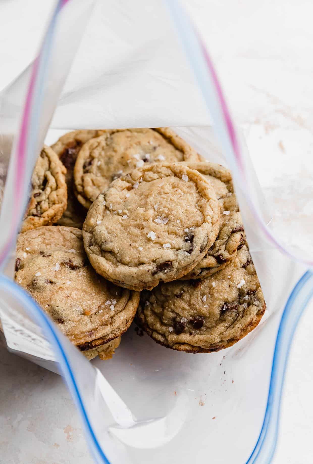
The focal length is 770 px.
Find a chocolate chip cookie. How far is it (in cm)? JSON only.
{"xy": [151, 226], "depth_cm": 45.7}
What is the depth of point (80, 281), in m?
0.464
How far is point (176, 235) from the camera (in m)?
0.454
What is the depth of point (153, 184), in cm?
47.6
